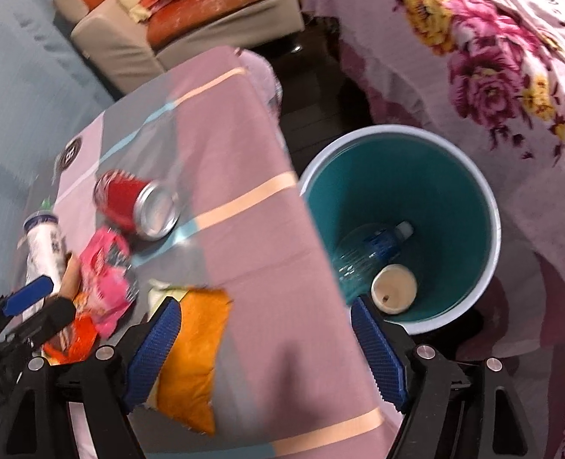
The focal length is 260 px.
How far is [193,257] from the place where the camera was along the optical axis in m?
0.229

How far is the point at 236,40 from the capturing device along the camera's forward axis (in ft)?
2.939

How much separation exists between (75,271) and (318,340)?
0.886ft

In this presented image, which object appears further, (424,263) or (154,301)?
(424,263)

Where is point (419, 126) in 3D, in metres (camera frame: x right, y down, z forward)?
(0.278, -0.207, 0.452)

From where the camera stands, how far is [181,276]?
0.225 meters

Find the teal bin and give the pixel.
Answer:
(494,229)

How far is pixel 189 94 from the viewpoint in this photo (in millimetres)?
326

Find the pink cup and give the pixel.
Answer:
(394, 289)

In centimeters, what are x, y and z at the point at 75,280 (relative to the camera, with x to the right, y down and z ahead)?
(-23.5, 5.9, 22.9)

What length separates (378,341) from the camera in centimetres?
8.5

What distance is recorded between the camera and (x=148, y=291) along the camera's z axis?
22.9 cm

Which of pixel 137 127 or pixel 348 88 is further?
pixel 348 88

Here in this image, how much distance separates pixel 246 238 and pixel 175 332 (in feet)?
0.414

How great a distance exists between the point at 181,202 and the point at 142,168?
98 mm

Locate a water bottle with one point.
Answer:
[374, 247]

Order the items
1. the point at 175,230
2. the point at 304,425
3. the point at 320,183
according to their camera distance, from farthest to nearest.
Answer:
the point at 320,183 → the point at 175,230 → the point at 304,425

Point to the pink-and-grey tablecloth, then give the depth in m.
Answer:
(253, 169), 0.248 m

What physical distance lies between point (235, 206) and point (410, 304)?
1.110ft

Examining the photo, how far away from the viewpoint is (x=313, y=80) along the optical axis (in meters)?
1.034

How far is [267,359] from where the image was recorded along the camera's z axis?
18.3cm
